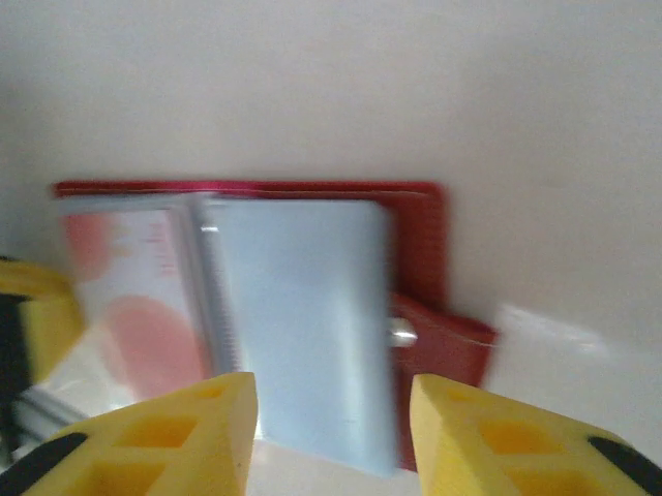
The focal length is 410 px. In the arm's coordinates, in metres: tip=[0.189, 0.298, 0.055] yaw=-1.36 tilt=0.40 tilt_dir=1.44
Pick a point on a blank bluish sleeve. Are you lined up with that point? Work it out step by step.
Blank bluish sleeve: at (300, 310)
Where the gripper would land: (370, 333)
Offset right in the picture ~ -0.023 m
Offset up in the picture ~ 0.003 m
Picture right, in the arm's axes = (cos(yaw), sin(yaw)) = (cos(-1.36), sin(-1.36)) = (0.209, -0.978)
Picture up, in the arm's axes = (-sin(yaw), cos(yaw)) = (0.978, 0.209)
Move = offset right * picture right + offset up * picture up = -0.023 * (0.209, -0.978) + 0.003 * (0.978, 0.209) = (-0.002, 0.023) m
Goal = tip + move = (0.189, 0.298) + (-0.002, 0.023) = (0.187, 0.321) m
Length of the move = sqrt((-0.002)**2 + 0.023**2) = 0.023 m
Lined up (within 0.02 m)? 0.023 >= 0.02, so no
